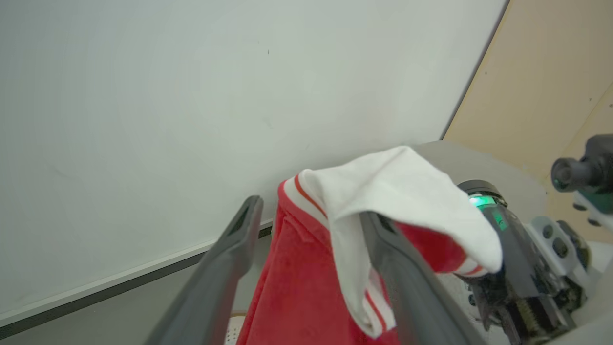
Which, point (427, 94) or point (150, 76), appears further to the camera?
point (427, 94)

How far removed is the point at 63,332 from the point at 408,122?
1.44m

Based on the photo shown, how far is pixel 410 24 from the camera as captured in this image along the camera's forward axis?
33.25 inches

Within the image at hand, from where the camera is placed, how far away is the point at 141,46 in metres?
0.40

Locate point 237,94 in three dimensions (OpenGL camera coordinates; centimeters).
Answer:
(-16.1, 18.2, -56.0)

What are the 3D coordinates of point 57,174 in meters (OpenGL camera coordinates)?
(-0.439, -0.003, -0.396)

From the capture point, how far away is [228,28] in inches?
19.08

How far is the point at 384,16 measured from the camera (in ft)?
2.46

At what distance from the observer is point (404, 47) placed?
2.913 ft

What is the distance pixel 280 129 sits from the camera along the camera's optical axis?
69.2cm

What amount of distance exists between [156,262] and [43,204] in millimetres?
288

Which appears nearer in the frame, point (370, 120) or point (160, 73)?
point (160, 73)

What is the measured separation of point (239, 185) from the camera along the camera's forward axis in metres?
0.68

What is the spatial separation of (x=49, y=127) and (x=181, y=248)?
0.41 m

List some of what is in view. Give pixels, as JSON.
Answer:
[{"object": "red garment", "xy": [295, 290]}]

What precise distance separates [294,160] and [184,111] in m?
0.37

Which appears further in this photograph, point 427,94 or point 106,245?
point 427,94

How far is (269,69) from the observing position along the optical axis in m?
0.58
